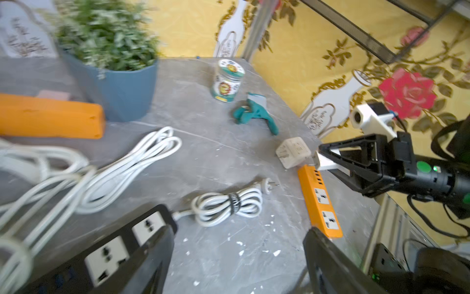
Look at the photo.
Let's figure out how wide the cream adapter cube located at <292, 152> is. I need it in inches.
Probably around 3.0in.
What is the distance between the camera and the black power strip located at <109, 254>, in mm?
It's roughly 196mm from the lens.
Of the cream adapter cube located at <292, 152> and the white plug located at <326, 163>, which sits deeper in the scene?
The cream adapter cube is more distant.
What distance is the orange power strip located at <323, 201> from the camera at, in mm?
The camera is 375mm from the orange power strip located at <323, 201>.
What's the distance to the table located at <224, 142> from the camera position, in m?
Roughly 0.404m.
